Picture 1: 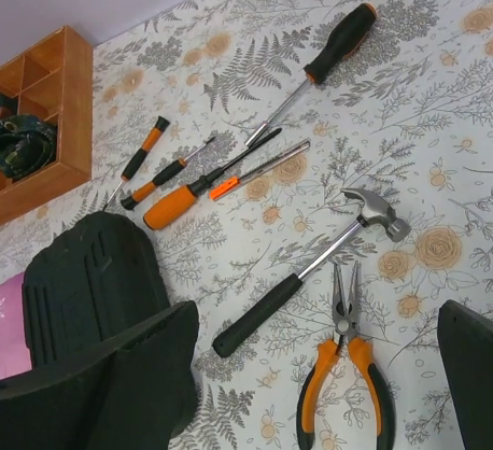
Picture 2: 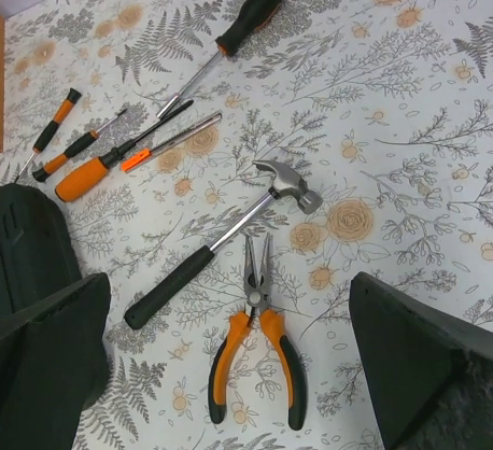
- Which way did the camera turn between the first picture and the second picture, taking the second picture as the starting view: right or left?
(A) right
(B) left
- B
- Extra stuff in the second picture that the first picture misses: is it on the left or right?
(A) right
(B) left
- A
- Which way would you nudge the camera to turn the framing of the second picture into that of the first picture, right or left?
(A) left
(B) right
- A
